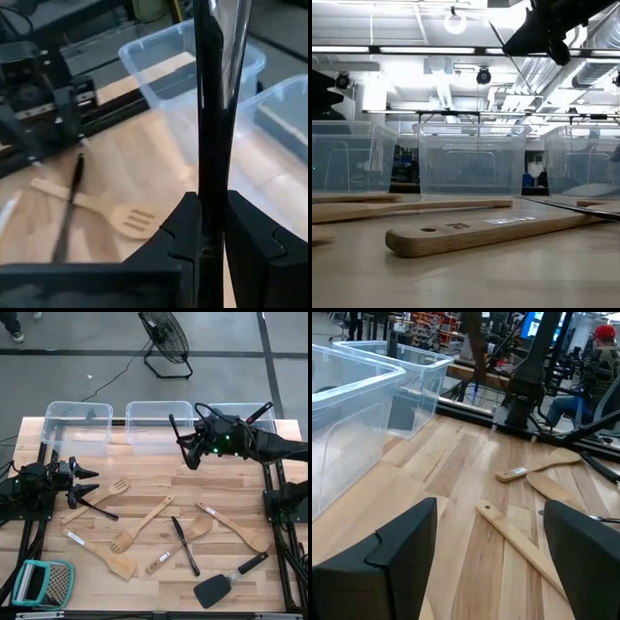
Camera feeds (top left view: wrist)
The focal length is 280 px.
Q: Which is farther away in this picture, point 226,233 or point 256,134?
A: point 256,134
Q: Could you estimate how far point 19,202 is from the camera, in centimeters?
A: 55.3
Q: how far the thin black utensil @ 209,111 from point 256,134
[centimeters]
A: 45.5
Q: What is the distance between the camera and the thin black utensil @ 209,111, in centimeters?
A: 8.5
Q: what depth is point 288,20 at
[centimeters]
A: 264.8
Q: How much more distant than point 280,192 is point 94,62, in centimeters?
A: 268.5
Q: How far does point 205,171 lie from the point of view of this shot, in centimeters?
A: 9.2
